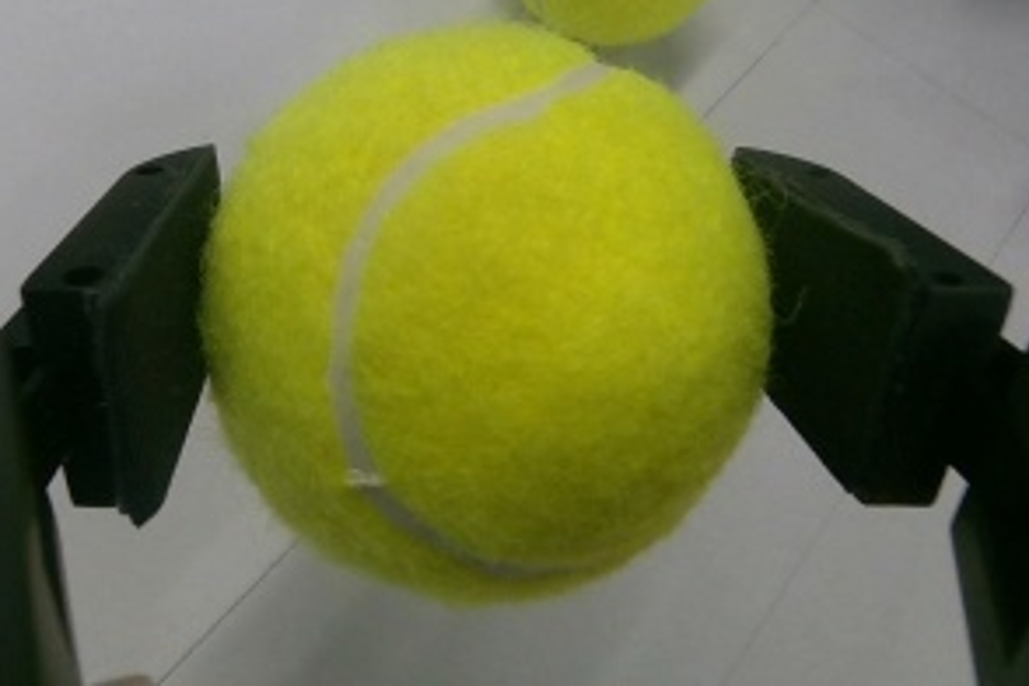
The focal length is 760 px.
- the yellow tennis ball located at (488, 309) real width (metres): 0.067
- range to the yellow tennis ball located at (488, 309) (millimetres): 75
